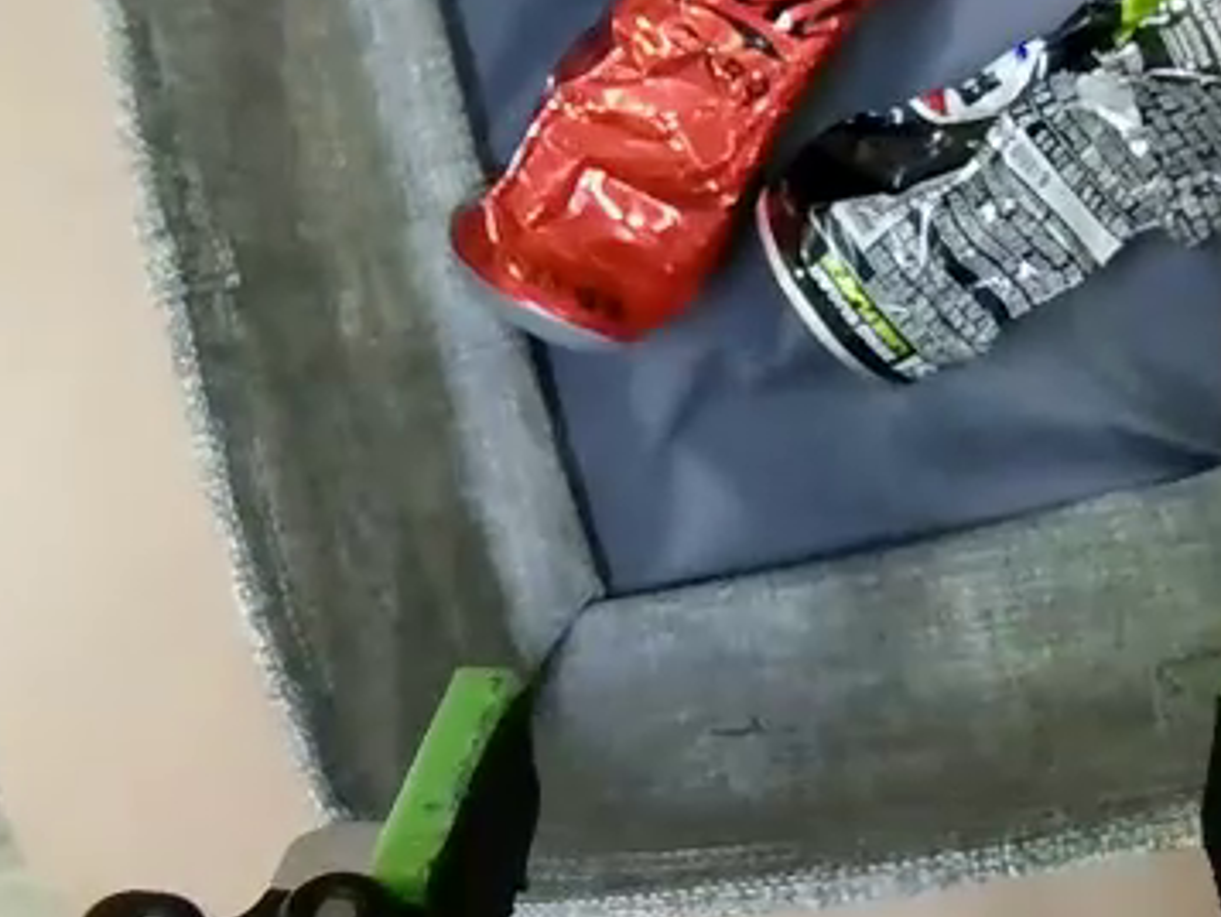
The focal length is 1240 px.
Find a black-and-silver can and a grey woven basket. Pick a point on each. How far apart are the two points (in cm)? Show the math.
Black-and-silver can: at (1061, 165), depth ≈ 22.3 cm
Grey woven basket: at (309, 179), depth ≈ 26.9 cm
Gap across the image ≈ 16.1 cm
Depth gap = 26.9 - 22.3 = 4.6 cm
Total distance = sqrt(gap across the image^2 + depth gap^2) = sqrt(16.1^2 + 4.6^2) = 16.7 cm
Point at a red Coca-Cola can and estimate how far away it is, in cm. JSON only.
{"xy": [696, 49], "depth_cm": 23.7}
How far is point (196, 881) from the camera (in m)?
0.397
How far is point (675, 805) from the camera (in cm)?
25.4
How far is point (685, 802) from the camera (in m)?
0.256
